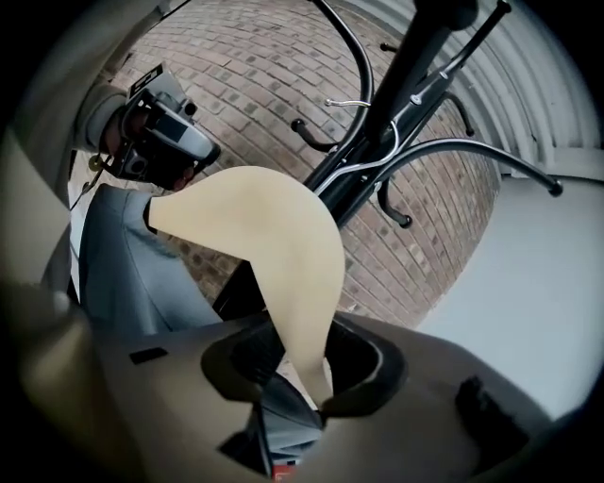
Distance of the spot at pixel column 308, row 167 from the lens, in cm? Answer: 42 centimeters
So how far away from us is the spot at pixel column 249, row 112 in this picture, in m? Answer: 0.36 meters
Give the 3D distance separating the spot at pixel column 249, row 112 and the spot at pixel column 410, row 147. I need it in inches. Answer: 20 inches
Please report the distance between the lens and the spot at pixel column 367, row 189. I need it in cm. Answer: 12 centimeters
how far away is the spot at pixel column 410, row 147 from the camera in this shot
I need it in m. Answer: 0.11 meters
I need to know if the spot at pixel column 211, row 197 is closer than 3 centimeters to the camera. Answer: no
